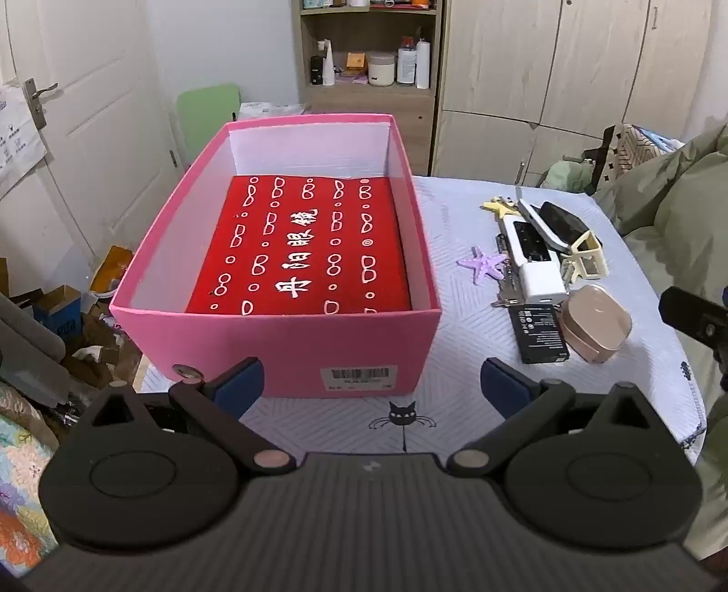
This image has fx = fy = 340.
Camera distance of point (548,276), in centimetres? 30.0
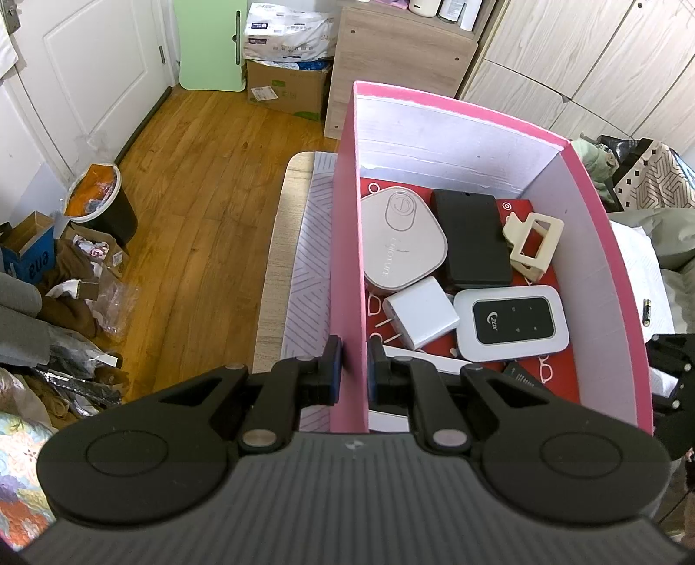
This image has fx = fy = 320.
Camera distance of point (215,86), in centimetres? 132.9
